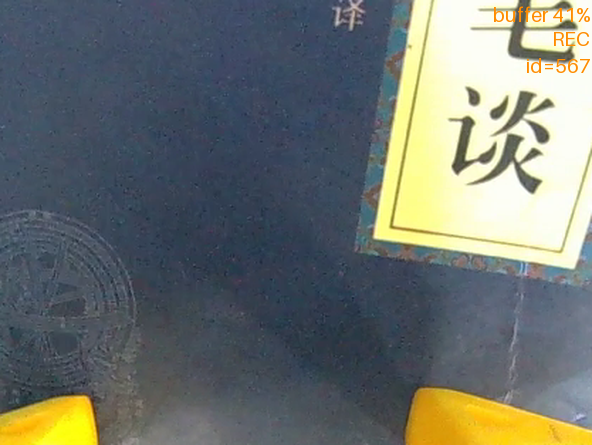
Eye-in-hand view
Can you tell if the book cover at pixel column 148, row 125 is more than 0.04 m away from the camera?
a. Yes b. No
a. Yes
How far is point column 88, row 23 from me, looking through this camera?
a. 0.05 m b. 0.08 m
b. 0.08 m
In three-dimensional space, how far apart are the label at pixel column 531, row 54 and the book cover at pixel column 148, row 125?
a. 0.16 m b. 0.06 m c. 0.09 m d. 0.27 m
b. 0.06 m
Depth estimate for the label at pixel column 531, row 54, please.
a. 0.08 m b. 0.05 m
a. 0.08 m
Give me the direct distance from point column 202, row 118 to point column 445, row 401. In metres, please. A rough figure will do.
0.06 m
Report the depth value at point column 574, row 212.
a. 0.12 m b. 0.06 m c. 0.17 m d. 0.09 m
d. 0.09 m
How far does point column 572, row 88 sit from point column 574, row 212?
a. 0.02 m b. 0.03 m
a. 0.02 m
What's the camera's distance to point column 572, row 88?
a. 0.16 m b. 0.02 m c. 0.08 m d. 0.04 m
c. 0.08 m
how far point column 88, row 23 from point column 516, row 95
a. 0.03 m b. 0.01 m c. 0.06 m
c. 0.06 m
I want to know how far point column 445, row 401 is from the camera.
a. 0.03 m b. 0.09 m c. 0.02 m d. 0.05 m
b. 0.09 m
